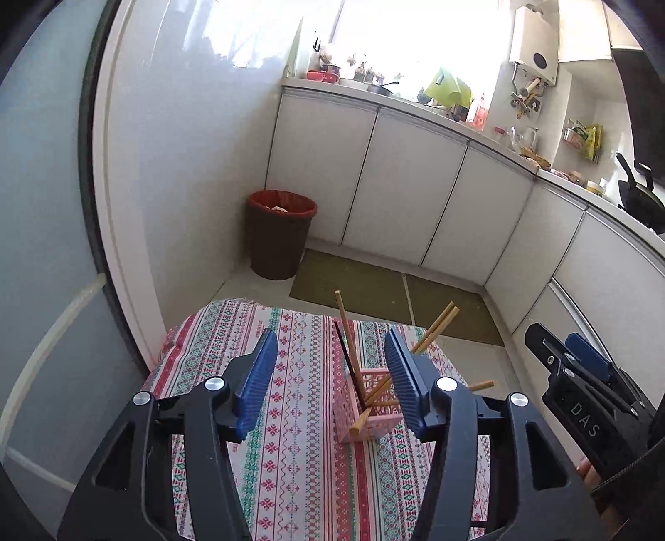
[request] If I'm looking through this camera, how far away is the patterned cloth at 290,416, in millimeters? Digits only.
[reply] 340
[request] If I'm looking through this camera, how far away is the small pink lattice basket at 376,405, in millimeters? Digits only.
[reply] 311
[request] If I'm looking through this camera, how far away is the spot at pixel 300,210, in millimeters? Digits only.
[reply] 1043
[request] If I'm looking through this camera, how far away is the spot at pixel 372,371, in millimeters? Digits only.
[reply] 327
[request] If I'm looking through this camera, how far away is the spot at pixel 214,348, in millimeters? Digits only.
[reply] 403
